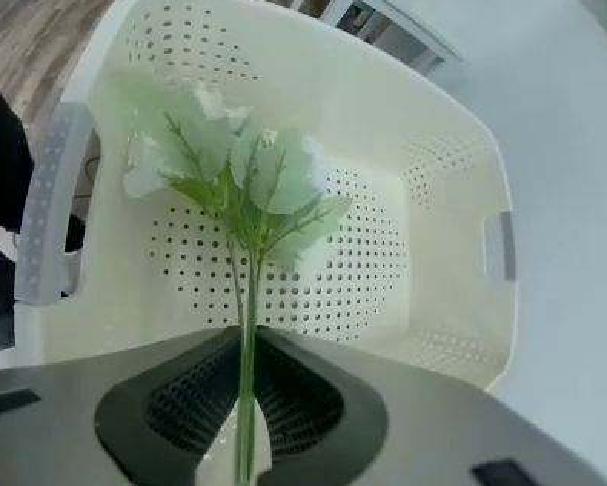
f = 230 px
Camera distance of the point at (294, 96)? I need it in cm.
Approx. 16.3 cm.
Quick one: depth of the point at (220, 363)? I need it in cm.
Approx. 9.0 cm.
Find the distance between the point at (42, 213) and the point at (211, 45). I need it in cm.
Approx. 13.3 cm.
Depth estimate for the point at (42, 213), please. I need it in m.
Approx. 0.044 m.
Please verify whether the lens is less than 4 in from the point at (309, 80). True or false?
False.
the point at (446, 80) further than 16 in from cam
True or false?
True.
